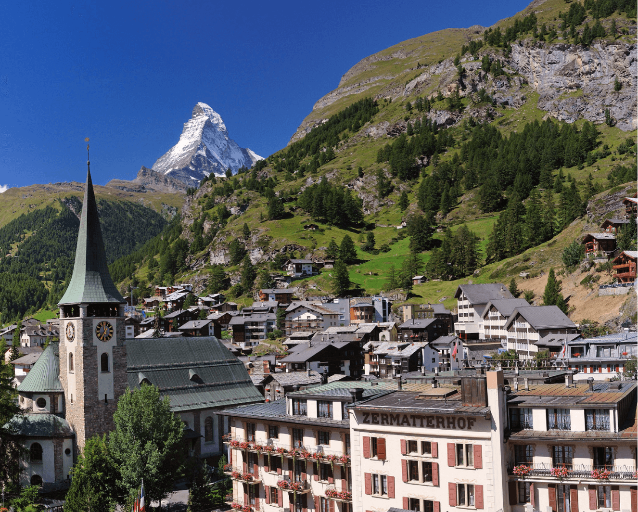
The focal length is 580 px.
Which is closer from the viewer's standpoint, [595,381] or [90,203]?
[595,381]

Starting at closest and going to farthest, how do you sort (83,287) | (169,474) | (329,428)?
(329,428) → (169,474) → (83,287)

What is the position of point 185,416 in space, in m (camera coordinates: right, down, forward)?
(-16.79, 20.11, 72.69)

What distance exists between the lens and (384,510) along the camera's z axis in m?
40.3

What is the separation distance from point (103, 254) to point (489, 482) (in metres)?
51.7

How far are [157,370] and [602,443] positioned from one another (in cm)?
5497

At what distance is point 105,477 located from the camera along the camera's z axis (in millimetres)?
53844

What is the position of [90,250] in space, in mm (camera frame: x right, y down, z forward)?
(-26964, -597, 68500)

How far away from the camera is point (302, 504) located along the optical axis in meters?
47.2

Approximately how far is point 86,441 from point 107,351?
34.5 feet

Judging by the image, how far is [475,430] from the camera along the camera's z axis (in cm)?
3731

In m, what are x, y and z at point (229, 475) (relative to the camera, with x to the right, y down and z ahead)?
(-8.63, 21.07, 55.75)

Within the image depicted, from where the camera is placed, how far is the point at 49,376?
67.0 m

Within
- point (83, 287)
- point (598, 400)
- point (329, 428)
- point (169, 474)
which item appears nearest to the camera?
point (598, 400)

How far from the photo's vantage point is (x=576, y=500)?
35.6m

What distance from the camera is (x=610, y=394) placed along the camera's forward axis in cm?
3841

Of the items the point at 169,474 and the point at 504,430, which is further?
the point at 169,474

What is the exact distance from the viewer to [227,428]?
75.1m

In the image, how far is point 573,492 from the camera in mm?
35594

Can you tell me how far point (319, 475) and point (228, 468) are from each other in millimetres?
11447

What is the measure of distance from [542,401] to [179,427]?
37165 millimetres

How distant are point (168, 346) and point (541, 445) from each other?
2147 inches

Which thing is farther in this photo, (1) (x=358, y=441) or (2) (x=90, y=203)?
(2) (x=90, y=203)
